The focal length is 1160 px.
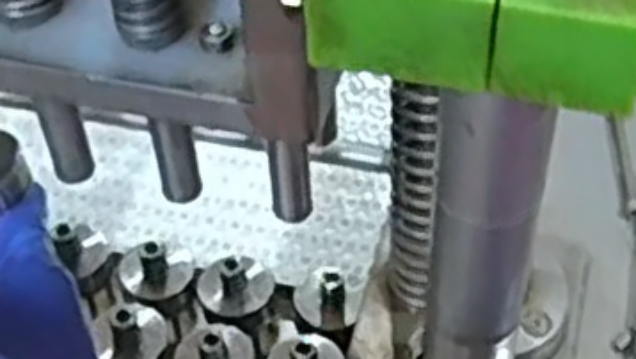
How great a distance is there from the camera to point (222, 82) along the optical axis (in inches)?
15.25

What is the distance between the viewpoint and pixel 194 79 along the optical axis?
387 mm

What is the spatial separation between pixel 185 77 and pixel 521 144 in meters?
0.114

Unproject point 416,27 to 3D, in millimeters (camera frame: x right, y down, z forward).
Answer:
(24, -37, 283)

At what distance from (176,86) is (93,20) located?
3.9cm

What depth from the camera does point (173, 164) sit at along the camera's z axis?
0.442 m

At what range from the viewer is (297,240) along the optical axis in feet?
2.718

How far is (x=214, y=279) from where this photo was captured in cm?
57.4

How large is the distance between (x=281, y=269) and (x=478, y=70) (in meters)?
0.542

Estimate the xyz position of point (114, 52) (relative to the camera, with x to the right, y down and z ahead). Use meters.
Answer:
(-0.066, -0.041, 0.390)

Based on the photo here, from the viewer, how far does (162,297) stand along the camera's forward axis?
1.915 ft

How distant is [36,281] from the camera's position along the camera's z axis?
0.453m

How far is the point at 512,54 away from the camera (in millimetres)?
284

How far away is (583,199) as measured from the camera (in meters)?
0.628

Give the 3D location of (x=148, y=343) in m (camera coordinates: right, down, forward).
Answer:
(-0.081, 0.079, 0.567)

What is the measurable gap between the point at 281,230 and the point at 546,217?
0.258 metres
